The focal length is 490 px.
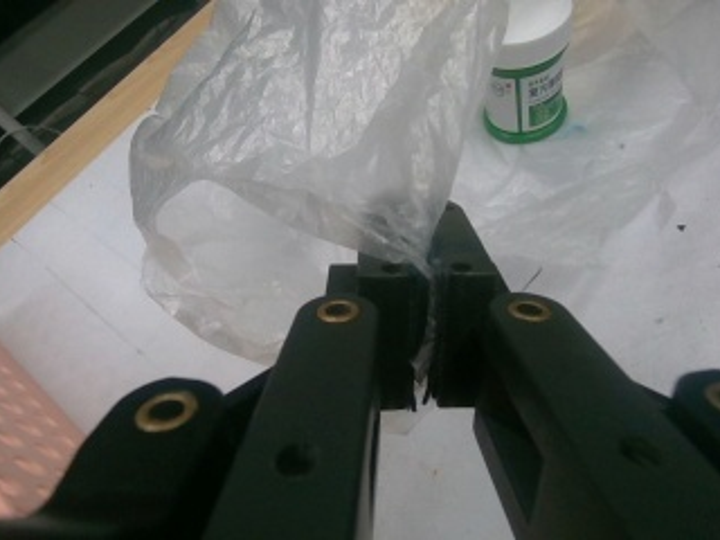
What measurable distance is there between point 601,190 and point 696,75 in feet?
0.26

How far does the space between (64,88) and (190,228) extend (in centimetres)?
166.4

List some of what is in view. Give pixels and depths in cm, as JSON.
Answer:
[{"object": "green label", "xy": [527, 77], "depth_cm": 19.7}, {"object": "bag", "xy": [318, 115], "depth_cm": 11.7}]

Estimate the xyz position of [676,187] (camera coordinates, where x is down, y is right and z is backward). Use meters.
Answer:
(-0.033, 0.128, -0.190)

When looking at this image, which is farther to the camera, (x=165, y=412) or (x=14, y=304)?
(x=14, y=304)

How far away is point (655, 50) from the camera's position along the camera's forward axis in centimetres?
23.1

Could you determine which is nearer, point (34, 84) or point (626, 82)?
point (626, 82)

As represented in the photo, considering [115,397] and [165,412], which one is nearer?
[165,412]

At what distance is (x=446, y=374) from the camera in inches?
3.59

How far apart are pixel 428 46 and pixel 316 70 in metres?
0.03

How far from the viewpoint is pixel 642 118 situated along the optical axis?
0.699 feet

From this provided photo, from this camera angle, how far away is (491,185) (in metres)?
0.22

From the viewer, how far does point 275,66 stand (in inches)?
5.02

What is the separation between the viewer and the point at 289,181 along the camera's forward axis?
11.2cm

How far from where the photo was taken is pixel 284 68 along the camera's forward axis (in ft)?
0.41

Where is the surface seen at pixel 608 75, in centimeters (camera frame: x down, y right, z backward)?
(-9.5, 12.2, -23.3)

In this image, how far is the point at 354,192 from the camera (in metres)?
0.11

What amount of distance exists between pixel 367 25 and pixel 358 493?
0.11 meters
